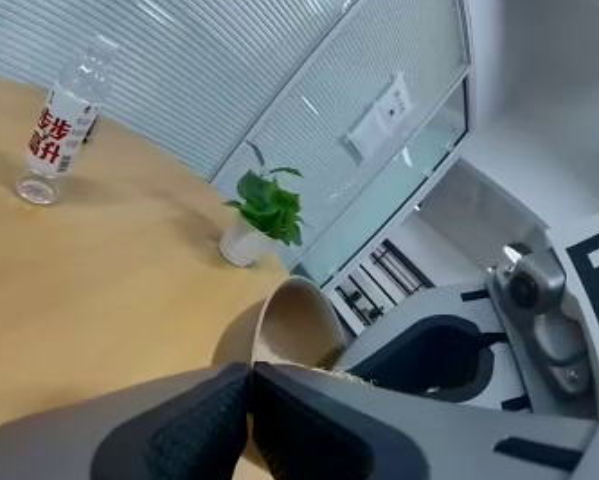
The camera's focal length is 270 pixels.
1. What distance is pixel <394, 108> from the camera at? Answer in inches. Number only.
52.4
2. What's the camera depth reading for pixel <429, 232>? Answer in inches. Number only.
137.8
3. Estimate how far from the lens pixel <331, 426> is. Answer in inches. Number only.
2.6
